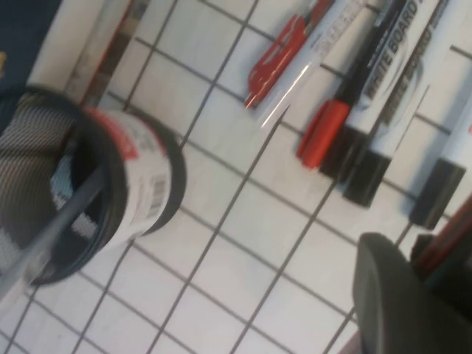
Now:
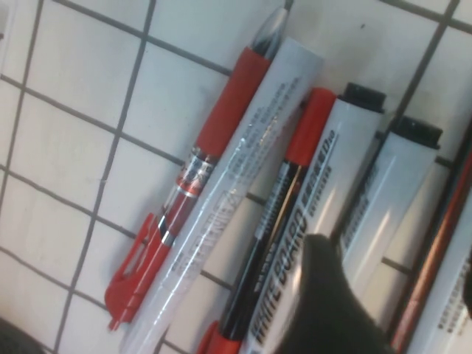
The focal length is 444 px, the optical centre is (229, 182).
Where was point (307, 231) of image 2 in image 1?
[417, 13]
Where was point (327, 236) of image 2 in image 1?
[429, 19]
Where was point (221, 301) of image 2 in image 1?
[334, 85]
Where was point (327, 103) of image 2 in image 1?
out of view
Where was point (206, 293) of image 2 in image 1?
[323, 82]
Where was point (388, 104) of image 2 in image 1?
out of view
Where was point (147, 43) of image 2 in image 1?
out of view
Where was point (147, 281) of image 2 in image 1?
[286, 62]
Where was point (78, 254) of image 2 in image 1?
[225, 54]
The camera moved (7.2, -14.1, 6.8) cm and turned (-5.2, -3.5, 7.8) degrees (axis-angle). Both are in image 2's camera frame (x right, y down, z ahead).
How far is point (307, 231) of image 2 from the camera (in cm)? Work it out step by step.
Same point in image 1: (417, 13)
Lens distortion: small
With the camera's turn undone = (417, 13) rotated by (5.2, 3.5, -7.8) degrees = (429, -68)
Shift in y = -68 − 231 = -299 px
Pixels from centre = -68 − 182 = -250 px
Depth = (focal length × move down − pixels from centre × move ahead) / shift = (444 × (-14.1) − (-250) × 6.8) / (-299) = (-6260.4 − (-1700)) / (-299) = -4560.4 / (-299) = 15.3 cm
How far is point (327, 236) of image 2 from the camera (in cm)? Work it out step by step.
Same point in image 1: (429, 19)
Lens distortion: small
With the camera's turn undone = (429, 19) rotated by (5.2, 3.5, -7.8) degrees = (443, -64)
Shift in y = -64 − 236 = -300 px
Pixels from centre = -64 − 182 = -246 px
Depth = (focal length × move down − pixels from centre × move ahead) / shift = (444 × (-14.1) − (-246) × 6.8) / (-300) = (-6260.4 − (-1672.8)) / (-300) = -4587.6 / (-300) = 15.3 cm
